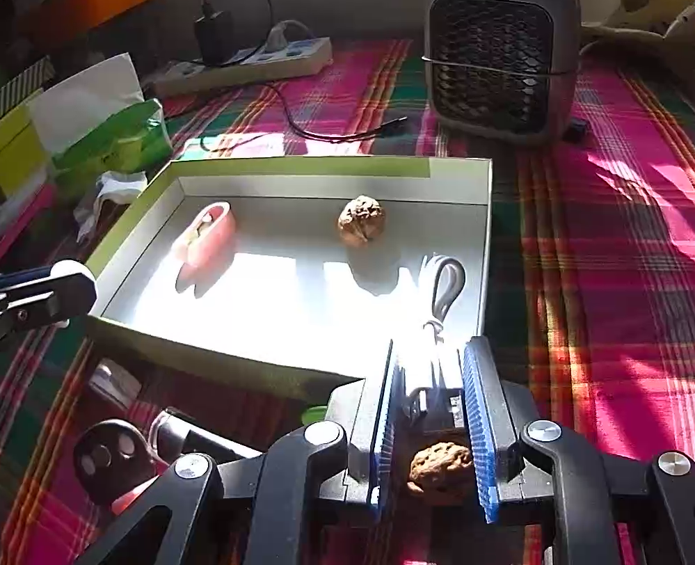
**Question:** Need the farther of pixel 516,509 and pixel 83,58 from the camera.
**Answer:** pixel 83,58

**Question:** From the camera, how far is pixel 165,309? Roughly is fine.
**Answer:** about 250 mm

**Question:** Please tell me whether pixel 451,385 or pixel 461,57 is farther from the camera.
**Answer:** pixel 461,57

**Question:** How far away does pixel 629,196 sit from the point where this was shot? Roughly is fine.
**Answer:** about 238 mm

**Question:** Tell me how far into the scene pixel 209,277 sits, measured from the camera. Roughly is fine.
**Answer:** about 261 mm

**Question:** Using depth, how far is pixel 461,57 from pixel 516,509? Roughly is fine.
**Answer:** about 287 mm

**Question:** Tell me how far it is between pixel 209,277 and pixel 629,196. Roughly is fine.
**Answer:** about 282 mm

